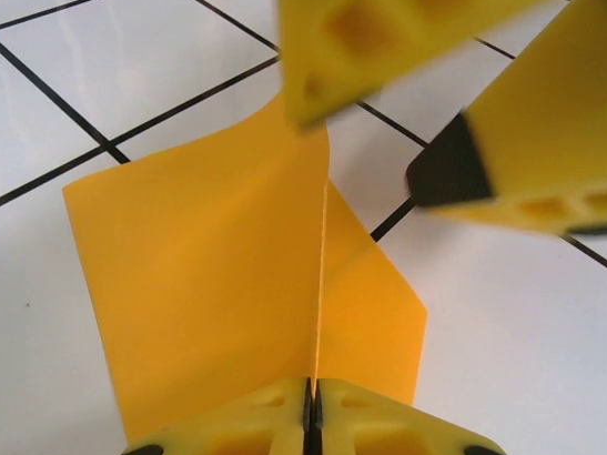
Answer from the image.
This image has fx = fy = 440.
closer to camera: the spot at (3, 129) or the spot at (366, 59)?

spot at (366, 59)

closer to camera: the spot at (180, 261) or the spot at (234, 58)?

spot at (180, 261)

closer to camera: the spot at (250, 147) or the spot at (370, 251)?

spot at (370, 251)

Distance, the spot at (250, 147) to the spot at (180, 261) in mm? Digits only.

59

